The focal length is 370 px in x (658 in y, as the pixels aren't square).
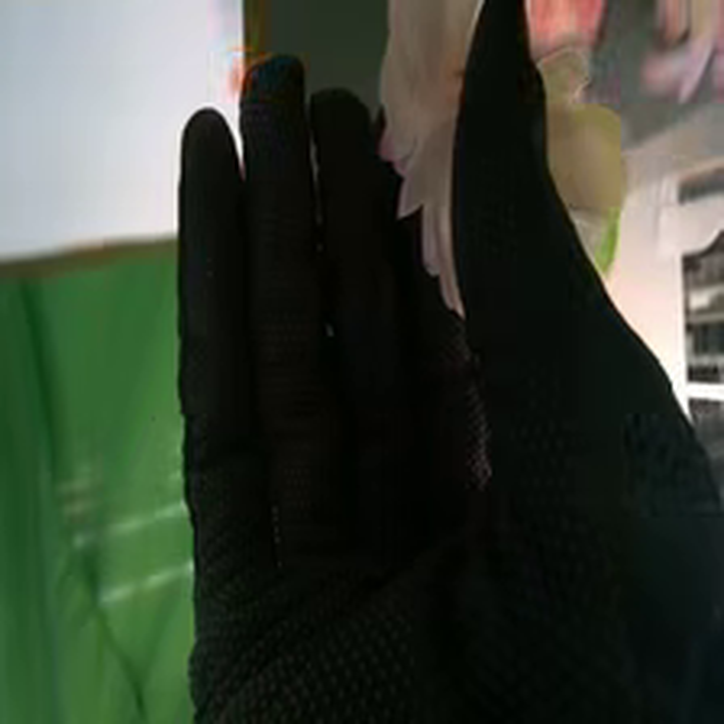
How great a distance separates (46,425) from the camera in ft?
3.306

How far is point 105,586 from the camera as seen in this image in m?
1.062

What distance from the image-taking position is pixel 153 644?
111.0cm

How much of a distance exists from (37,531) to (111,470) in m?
0.195

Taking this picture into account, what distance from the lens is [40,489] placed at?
1.005 m

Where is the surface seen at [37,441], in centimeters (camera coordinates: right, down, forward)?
(-90.8, 12.7, 100.1)

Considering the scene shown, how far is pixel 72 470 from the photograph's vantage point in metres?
1.029

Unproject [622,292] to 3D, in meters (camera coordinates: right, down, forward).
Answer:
(1.757, -0.258, 2.479)

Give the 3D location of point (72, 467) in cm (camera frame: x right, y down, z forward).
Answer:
(-83.2, 17.2, 102.9)

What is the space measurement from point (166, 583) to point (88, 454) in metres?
0.307

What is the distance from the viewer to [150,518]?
1.096 m

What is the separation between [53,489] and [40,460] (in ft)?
0.182

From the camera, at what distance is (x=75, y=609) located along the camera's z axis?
103.6 centimetres

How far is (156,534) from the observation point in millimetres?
1103

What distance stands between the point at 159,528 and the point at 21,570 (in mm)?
336

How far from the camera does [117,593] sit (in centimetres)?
107.4
